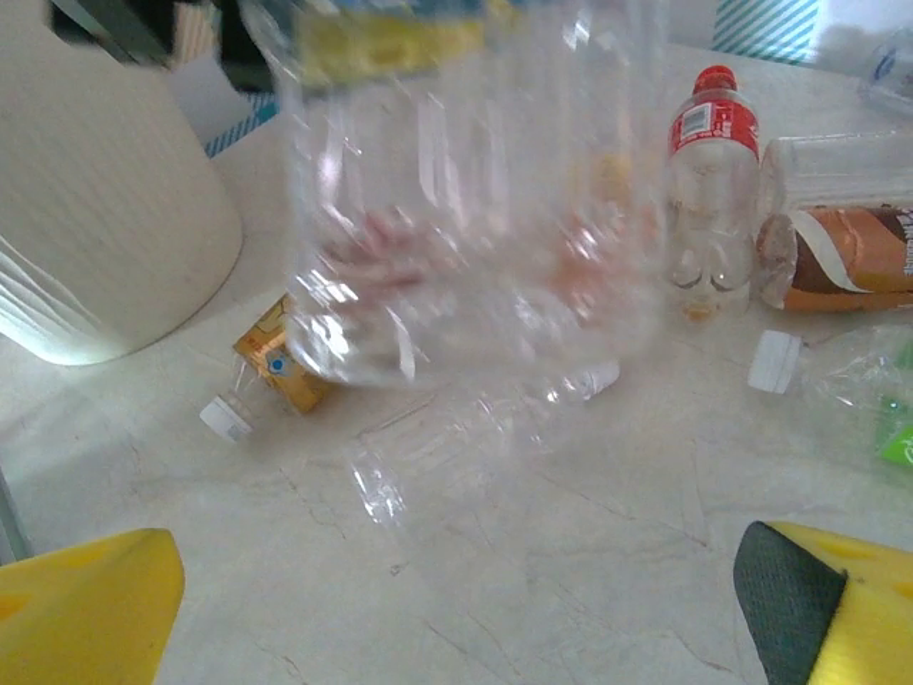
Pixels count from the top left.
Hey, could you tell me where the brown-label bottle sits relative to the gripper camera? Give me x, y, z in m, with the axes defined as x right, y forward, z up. (0.203, 0.297, 0.045)
